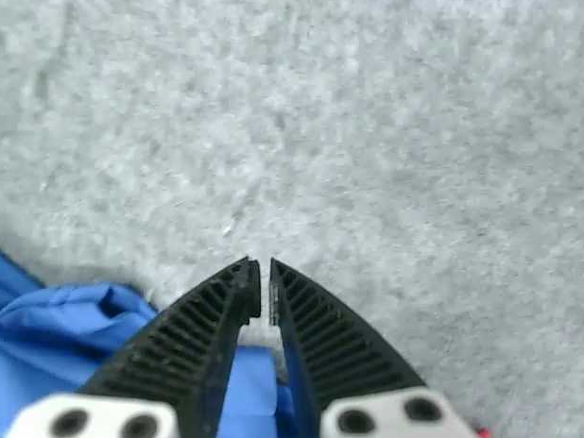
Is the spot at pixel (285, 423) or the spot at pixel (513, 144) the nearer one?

the spot at pixel (513, 144)

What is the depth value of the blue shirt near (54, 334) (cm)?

18.2 centimetres

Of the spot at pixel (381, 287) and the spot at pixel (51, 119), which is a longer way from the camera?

the spot at pixel (381, 287)

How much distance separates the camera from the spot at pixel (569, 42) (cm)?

14.7 centimetres

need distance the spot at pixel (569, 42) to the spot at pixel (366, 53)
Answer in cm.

6.9 centimetres

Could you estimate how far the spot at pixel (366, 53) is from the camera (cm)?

14.9 centimetres

